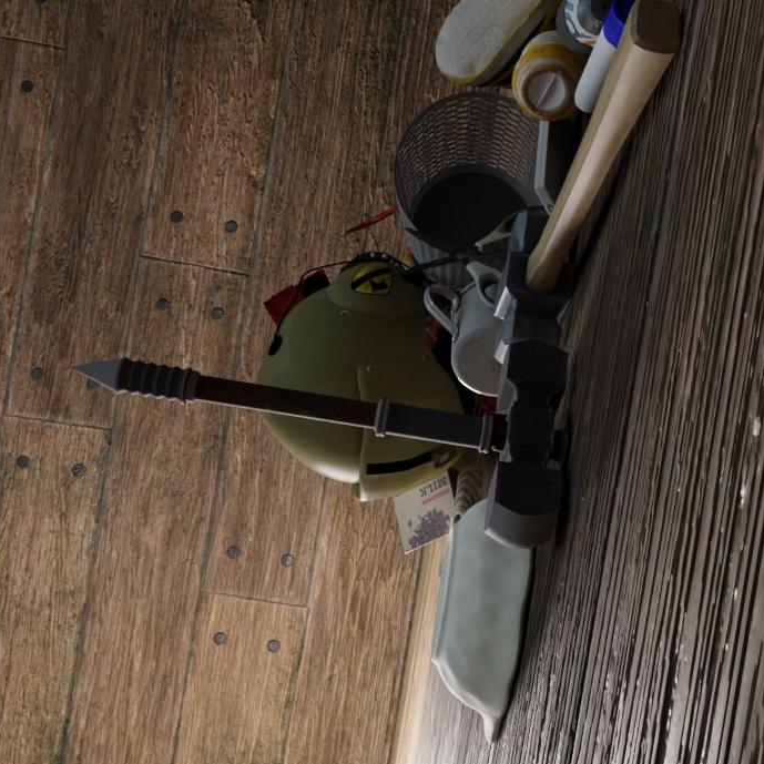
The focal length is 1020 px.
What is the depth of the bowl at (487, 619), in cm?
81.4
